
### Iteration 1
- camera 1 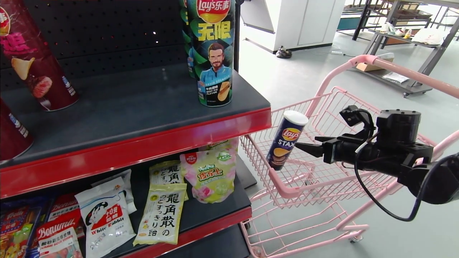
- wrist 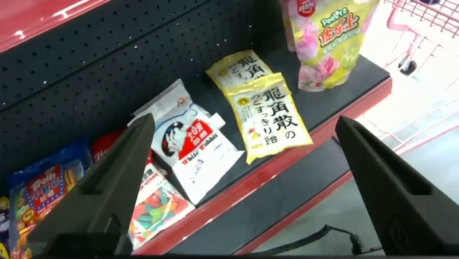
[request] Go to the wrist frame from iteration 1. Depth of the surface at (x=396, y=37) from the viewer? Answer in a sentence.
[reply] It's roughly 38.0 inches from the lens.

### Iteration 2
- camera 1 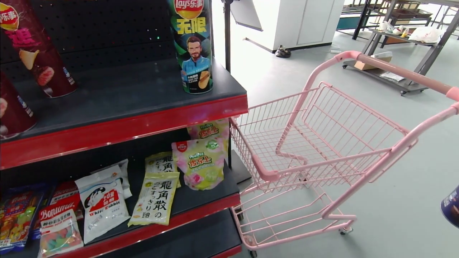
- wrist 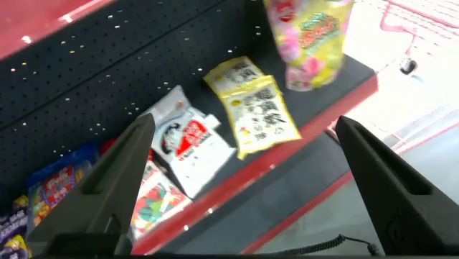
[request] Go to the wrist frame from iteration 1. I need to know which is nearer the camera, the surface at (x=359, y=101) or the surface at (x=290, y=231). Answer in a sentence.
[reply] That's the surface at (x=359, y=101).
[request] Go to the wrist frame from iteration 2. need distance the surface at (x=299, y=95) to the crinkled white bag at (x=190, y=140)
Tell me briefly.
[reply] Around 10.8 inches.
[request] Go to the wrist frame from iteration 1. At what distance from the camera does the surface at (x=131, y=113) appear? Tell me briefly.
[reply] Roughly 22.4 inches from the viewpoint.
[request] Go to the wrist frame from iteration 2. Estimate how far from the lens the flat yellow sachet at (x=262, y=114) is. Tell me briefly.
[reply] Maybe 20.6 inches.
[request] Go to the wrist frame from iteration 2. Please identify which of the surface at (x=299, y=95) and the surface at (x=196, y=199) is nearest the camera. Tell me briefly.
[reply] Should be the surface at (x=196, y=199).
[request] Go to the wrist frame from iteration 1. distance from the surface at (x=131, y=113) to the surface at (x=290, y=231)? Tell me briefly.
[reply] Close to 26.5 inches.
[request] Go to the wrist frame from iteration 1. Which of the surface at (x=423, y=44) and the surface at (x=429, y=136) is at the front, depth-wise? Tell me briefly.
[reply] The surface at (x=429, y=136), it seems.
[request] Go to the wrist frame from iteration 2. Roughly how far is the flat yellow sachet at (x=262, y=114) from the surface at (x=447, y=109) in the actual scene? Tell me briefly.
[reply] About 35.3 inches apart.
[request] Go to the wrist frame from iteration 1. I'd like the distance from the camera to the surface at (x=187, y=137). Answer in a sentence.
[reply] The camera is 18.6 inches from the surface at (x=187, y=137).
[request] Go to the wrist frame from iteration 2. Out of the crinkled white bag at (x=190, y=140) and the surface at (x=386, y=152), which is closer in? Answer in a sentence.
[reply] It looks like the surface at (x=386, y=152) is nearer.
